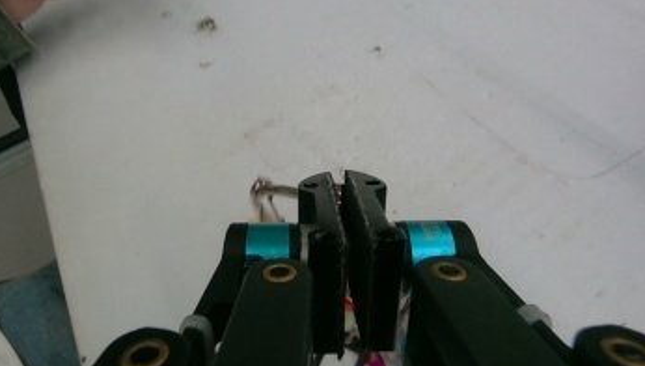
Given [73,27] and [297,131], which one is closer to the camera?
[297,131]

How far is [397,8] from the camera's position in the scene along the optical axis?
1.097 ft

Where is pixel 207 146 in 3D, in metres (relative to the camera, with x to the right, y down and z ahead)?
(-0.078, -0.025, 0.271)

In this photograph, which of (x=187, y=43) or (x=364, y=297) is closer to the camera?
(x=364, y=297)

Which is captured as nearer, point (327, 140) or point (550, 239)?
point (550, 239)

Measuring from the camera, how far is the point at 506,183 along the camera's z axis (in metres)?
0.231

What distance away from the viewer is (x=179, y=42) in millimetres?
345

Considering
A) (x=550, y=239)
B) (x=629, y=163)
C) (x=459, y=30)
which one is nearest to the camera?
(x=550, y=239)

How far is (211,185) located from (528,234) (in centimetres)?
18.1

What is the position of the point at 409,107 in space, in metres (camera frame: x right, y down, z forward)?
(0.056, -0.049, 0.271)

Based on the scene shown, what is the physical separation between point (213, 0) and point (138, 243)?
251 millimetres

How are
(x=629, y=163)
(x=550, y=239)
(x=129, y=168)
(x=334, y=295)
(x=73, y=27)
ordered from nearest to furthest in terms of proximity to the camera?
(x=334, y=295) → (x=550, y=239) → (x=629, y=163) → (x=129, y=168) → (x=73, y=27)

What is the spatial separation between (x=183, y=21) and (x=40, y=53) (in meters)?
0.140

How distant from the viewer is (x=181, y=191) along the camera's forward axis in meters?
0.252

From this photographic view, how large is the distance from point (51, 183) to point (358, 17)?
26.4 cm

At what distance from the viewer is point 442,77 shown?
28.3 centimetres

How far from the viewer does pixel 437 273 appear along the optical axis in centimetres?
7.1

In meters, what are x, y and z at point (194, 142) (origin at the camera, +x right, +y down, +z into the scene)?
(-0.088, -0.028, 0.275)

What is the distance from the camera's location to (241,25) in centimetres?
34.8

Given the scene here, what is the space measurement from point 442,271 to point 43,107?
357 mm

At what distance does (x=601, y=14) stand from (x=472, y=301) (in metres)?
0.325

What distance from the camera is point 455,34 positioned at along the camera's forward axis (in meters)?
0.308

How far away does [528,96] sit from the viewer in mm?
265
